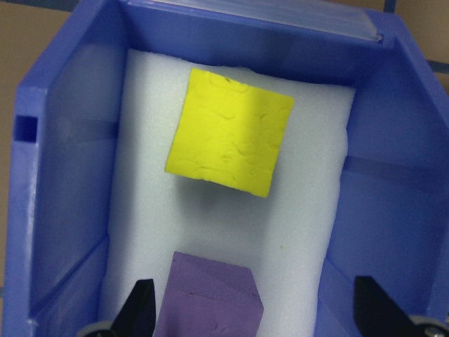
- How broad is the yellow block at (229, 133)? Roughly is fine.
- 57 millimetres
- Give me the range from the camera to the blue bin. Roughly is fine.
- 188 millimetres
